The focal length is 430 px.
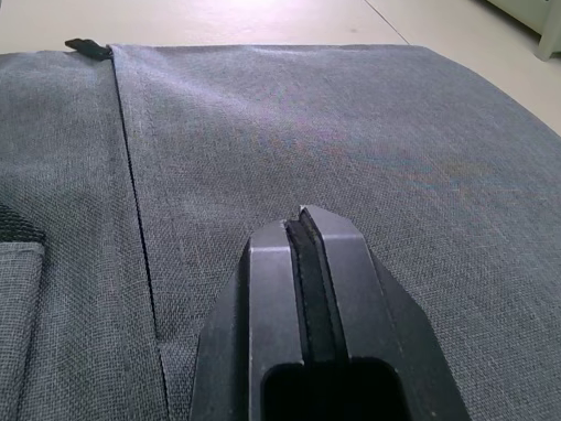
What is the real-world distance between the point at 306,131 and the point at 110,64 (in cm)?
8.4

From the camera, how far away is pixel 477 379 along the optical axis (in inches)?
3.67

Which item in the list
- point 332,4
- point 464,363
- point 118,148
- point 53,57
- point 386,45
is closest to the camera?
point 464,363

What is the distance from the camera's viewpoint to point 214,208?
0.375ft

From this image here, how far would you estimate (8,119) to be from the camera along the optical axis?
0.437ft

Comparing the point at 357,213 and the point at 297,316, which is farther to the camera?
the point at 357,213

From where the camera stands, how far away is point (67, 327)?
88mm

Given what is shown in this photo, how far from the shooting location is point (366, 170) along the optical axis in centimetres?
13.5

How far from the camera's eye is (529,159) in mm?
167

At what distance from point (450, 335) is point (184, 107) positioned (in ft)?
0.347

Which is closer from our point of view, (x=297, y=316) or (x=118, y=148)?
(x=297, y=316)

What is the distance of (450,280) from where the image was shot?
10.7 centimetres

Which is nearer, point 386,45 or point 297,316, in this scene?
point 297,316

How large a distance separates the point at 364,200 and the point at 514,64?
9.14 inches

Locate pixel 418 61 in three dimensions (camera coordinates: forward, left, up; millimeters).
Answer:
(221, -70, 76)

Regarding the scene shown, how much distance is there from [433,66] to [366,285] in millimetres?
188

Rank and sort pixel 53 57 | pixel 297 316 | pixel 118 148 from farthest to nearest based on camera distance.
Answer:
pixel 53 57, pixel 118 148, pixel 297 316

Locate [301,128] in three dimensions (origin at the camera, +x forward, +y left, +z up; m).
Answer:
(0.148, -0.007, 0.028)

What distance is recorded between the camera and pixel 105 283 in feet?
0.309

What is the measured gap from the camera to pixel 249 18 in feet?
0.933

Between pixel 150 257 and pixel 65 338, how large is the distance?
0.024 metres

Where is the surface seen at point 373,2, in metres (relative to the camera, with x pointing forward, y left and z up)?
(0.334, -0.072, 0.162)

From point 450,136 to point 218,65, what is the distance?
0.326 feet
